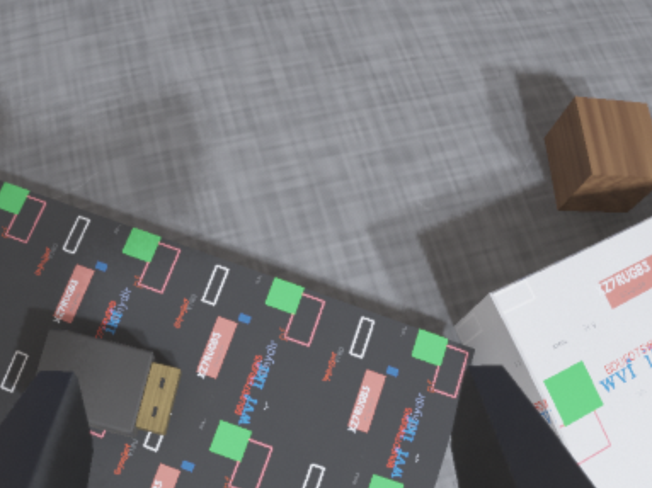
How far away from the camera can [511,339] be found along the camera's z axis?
23.3 cm

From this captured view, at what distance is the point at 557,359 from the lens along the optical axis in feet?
0.76

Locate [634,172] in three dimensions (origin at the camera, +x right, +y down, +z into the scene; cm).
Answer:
(11.9, -2.8, 27.2)

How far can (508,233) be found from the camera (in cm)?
29.3

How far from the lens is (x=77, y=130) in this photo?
287mm

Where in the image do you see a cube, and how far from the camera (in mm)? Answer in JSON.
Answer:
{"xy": [603, 155], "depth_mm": 272}

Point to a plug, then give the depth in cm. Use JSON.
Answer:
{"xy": [114, 381], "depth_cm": 22.4}

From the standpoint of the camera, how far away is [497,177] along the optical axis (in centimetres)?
30.2

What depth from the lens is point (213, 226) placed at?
279 mm

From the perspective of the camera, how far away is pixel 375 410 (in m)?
0.24

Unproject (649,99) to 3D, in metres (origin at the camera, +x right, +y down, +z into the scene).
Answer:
(0.155, -0.069, 0.330)

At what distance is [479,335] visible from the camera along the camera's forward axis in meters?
0.26
